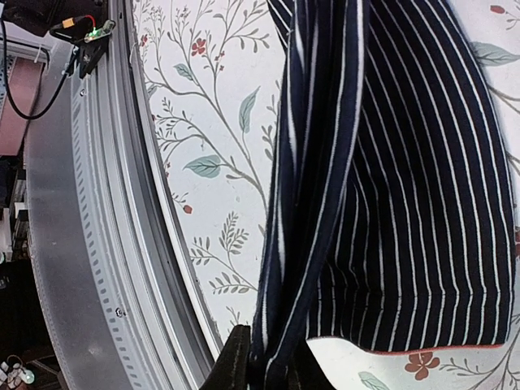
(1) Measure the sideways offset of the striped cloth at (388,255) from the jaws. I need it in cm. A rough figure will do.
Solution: 6 cm right.
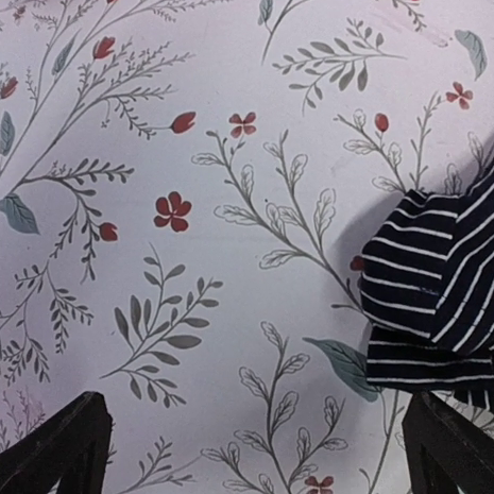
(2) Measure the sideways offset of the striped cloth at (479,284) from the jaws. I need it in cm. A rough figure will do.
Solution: 7 cm right.
